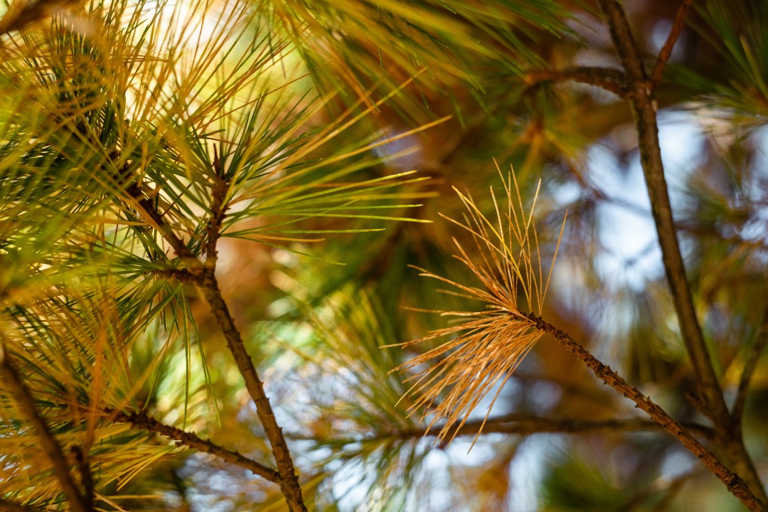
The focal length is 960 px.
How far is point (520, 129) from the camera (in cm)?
78.8
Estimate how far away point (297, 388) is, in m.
0.802
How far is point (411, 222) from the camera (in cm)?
85.9
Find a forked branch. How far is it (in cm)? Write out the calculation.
Pixel: (195, 443)
Endpoints: (107, 411), (278, 475)
Size in the image = √((278 − 107)² + (475 − 411)²) = 183 px
Real size ≈ 9.7 cm
Depth = focal length × real size ÷ size in the image = 960 × 9.7 ÷ 183 = 50.9 cm
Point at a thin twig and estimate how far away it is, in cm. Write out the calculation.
Pixel: (526, 429)
Endpoints: (293, 435), (710, 429)
Size in the image = √((710 − 293)² + (435 − 429)²) = 417 px
Real size ≈ 29.0 cm
Depth = focal length × real size ÷ size in the image = 960 × 29.0 ÷ 417 = 66.8 cm
